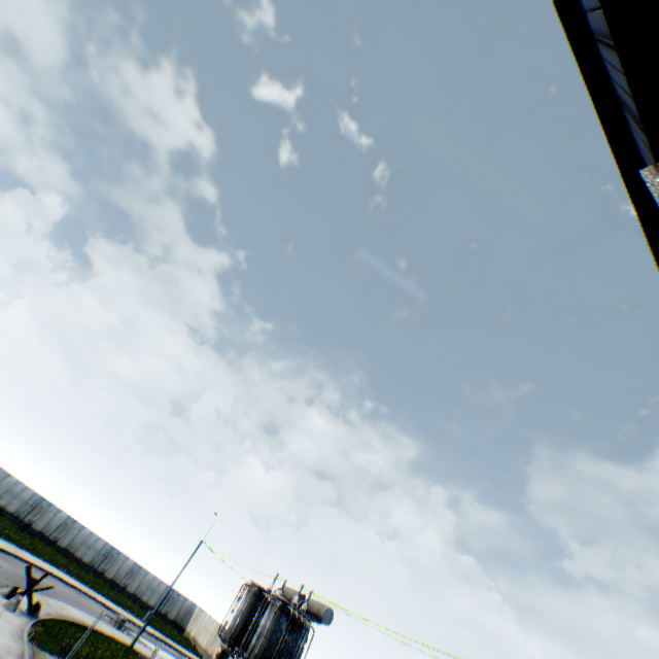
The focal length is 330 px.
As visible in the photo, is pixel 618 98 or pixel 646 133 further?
pixel 618 98

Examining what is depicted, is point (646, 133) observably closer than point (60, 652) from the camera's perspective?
Yes

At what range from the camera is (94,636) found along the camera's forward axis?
69.9ft

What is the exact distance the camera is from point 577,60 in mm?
7797

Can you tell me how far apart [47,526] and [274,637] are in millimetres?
41814

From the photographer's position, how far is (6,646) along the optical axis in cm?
1361

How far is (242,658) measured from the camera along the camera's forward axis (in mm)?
15609

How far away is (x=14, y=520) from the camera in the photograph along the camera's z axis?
3903cm

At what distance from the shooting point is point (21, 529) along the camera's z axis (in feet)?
123

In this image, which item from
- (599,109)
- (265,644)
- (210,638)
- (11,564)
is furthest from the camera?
(210,638)

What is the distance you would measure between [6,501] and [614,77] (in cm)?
6000

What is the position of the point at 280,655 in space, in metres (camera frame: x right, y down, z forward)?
(-2.27, 15.14, 15.30)

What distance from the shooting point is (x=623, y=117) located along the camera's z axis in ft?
23.2

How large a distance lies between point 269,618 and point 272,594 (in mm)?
2390

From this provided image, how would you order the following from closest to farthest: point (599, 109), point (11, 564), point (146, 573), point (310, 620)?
point (599, 109) < point (310, 620) < point (11, 564) < point (146, 573)

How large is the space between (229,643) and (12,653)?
890cm

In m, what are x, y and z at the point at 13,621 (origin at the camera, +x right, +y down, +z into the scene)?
(-15.35, 14.20, 16.03)

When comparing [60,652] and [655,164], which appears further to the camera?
[60,652]

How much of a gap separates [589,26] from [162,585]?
214ft

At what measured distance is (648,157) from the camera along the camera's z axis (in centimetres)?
566

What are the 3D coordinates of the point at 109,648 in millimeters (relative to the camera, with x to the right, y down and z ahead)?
(-13511, 19586, 20250)

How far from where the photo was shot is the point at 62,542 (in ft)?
135

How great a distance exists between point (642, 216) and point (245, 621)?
23.6m
